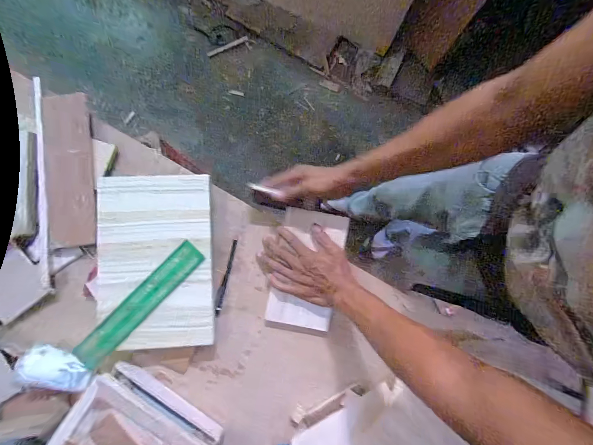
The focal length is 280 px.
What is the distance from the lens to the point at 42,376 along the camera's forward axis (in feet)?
1.401

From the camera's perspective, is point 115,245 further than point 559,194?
Yes

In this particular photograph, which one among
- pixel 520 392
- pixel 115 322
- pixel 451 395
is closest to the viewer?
pixel 520 392

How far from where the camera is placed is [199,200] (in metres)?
0.487

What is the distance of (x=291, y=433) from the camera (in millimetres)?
482

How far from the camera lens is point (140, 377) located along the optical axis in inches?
18.55

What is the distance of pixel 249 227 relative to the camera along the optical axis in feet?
1.722

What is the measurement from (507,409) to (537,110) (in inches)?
11.47

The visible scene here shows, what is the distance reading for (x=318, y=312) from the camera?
1.644 ft

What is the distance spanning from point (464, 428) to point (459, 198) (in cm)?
42.5

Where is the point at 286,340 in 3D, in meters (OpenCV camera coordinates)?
(-0.019, 0.214, 0.509)

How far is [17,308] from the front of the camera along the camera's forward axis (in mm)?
494

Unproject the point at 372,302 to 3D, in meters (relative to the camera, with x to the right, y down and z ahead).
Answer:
(0.110, 0.116, 0.405)

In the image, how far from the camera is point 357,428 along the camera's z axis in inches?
18.76

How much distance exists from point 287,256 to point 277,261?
0.021 meters

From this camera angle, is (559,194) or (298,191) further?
(298,191)

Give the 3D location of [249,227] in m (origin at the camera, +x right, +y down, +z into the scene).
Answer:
(-0.088, 0.009, 0.525)

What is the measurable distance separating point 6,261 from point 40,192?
0.133 metres

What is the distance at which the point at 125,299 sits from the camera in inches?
18.43

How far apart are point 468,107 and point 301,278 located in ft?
1.115

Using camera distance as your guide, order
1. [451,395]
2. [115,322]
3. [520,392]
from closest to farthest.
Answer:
[520,392] < [451,395] < [115,322]

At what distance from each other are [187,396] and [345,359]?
286mm

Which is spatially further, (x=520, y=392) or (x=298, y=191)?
(x=298, y=191)
